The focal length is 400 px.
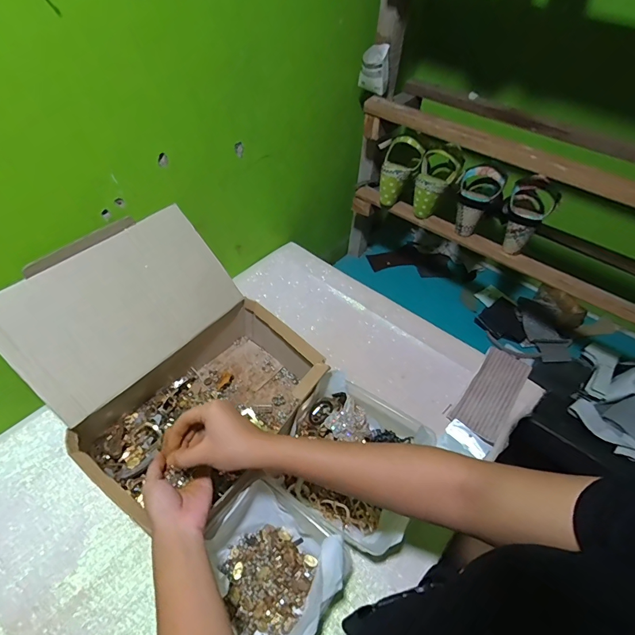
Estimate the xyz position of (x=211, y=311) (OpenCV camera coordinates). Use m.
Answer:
(-0.173, -0.010, 0.642)

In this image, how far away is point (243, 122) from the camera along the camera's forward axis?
2.274 ft

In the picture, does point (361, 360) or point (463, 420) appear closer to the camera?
point (463, 420)

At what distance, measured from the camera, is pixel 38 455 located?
0.594 metres

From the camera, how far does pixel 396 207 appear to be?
3.031ft

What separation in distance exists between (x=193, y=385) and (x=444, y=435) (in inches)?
17.02

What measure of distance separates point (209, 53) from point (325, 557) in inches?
27.56

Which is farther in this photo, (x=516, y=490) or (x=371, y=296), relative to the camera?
(x=371, y=296)

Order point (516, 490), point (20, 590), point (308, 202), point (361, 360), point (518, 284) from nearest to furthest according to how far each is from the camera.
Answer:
point (516, 490) → point (20, 590) → point (361, 360) → point (308, 202) → point (518, 284)

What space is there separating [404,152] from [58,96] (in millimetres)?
626

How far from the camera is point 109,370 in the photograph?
1.825 feet

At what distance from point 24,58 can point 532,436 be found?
102.8 centimetres

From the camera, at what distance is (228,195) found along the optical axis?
73.9cm

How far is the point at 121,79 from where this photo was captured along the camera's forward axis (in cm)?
49.2

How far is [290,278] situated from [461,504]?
61.7cm

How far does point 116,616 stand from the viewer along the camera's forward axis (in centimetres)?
47.3

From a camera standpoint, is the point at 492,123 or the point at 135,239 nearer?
the point at 135,239

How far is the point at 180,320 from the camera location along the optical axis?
2.023ft

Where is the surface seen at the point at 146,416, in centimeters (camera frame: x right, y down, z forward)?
(-26.1, 15.2, 60.4)

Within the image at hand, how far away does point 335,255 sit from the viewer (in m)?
1.164

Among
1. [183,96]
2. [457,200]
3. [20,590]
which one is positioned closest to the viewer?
[20,590]

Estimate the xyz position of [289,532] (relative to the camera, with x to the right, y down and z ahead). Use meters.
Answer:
(-0.037, 0.288, 0.530)

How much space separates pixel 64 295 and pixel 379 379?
1.697 feet
